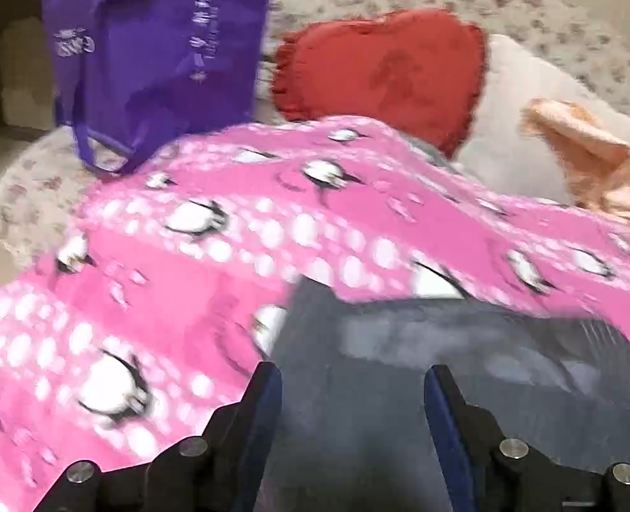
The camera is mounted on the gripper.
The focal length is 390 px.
### Give the depth of the pink penguin blanket at pixel <135, 324> relative to the camera.
237 millimeters

### Give the depth of the point at <611, 63> relative to the camera.
621 millimeters

### Give the depth of the purple bag at pixel <160, 32> relative to the camera.
392 millimeters

### Give the depth of the peach cloth at pixel <605, 172> relative to the camera.
540 millimeters

### Give the depth of the grey ribbed garment at pixel <516, 394> relative to the camera.
194 millimeters

### Give the depth of the point at <593, 84> relative to the camera.
648 millimeters

